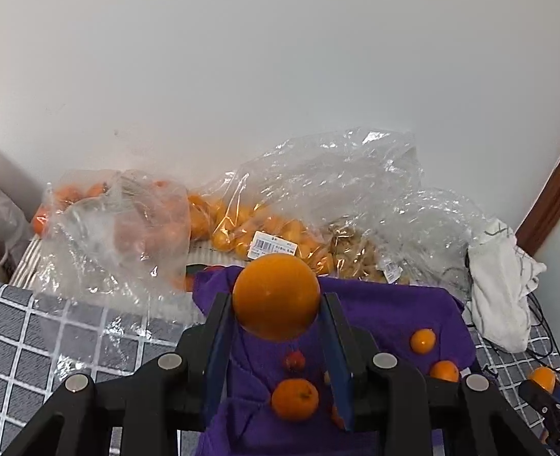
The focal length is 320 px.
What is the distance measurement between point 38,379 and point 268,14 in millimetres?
467

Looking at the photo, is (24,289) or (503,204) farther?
(503,204)

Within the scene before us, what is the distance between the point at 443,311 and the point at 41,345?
49.8 centimetres

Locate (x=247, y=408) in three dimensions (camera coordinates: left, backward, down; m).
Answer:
(0.028, -0.245, 0.160)

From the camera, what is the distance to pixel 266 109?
1.299ft

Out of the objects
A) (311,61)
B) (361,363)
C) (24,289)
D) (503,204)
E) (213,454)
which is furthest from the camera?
(503,204)

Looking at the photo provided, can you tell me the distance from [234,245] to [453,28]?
444 millimetres

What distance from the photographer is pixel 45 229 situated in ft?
0.874

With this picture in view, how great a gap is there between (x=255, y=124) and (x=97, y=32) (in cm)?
25.3

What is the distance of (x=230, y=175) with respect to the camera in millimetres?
421

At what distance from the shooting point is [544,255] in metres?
0.564

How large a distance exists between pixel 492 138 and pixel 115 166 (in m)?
0.633

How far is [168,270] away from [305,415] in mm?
197

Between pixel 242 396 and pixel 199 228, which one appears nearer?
pixel 242 396

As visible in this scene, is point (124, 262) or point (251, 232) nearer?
point (124, 262)

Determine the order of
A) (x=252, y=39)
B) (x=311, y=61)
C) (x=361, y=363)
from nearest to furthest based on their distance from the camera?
(x=361, y=363)
(x=252, y=39)
(x=311, y=61)

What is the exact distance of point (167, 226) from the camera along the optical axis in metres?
0.338

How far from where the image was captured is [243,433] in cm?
23.4

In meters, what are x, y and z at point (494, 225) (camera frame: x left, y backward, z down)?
(-0.448, -0.547, -0.003)

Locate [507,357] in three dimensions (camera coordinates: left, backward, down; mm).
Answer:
(-375, -384, 215)

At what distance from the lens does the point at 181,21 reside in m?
0.307

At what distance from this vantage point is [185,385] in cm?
7.2

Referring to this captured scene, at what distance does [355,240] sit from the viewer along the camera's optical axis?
0.446 meters
